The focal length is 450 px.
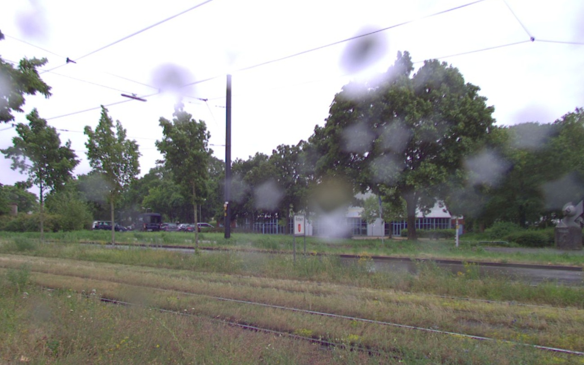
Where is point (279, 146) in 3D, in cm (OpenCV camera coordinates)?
(-134, -363, 4706)

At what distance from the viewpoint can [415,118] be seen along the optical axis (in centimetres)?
2709

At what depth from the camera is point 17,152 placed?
2281cm

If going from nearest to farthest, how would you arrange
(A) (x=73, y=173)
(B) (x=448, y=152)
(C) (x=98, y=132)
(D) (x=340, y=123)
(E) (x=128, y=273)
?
(E) (x=128, y=273)
(C) (x=98, y=132)
(A) (x=73, y=173)
(B) (x=448, y=152)
(D) (x=340, y=123)

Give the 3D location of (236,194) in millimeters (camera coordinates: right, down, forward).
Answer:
(-6481, 1337, 51716)

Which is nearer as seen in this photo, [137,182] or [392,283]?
[392,283]

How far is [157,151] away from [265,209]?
2842cm

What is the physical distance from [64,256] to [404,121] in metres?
21.1

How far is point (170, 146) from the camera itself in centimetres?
1734

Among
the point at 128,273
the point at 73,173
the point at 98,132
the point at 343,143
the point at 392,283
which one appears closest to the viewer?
the point at 392,283

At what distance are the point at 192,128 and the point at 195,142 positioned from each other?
65 cm

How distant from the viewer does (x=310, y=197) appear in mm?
46691

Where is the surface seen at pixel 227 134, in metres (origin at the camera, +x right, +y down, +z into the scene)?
(-4.50, -3.21, 30.96)

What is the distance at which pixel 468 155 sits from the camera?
27.6 meters

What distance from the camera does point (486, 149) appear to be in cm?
2883

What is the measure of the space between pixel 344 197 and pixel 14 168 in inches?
891

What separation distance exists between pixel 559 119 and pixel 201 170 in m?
68.0

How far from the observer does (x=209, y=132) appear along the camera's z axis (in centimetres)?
1798

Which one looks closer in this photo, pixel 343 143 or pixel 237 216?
pixel 343 143

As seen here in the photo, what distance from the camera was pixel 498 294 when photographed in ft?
30.0

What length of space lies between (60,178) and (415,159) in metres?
25.2

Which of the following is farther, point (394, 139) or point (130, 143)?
point (394, 139)

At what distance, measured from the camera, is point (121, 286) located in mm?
9822
